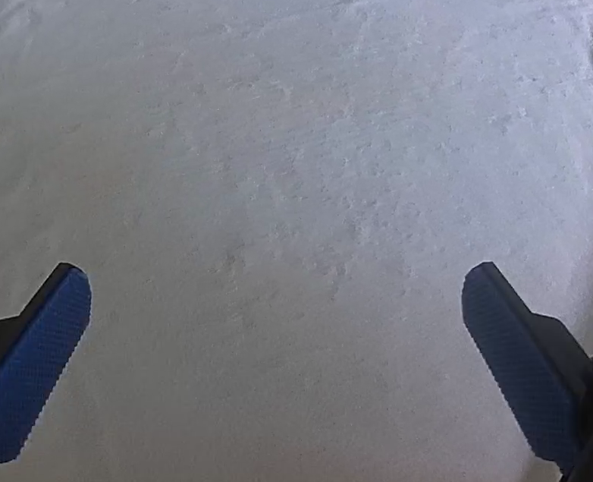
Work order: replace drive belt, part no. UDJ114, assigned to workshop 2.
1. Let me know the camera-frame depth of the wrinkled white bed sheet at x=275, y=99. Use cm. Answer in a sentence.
From the lens, the wrinkled white bed sheet at x=275, y=99 is about 20.9 cm away.
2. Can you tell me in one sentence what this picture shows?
Two blue-padded gripper fingers are spread apart over a plain, slightly wrinkled pale grey-white surface.
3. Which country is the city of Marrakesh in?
Morocco
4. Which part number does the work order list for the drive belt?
UDJ114
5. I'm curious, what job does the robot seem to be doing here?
No clear task; nothing is being held
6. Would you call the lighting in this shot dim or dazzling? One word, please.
Dim
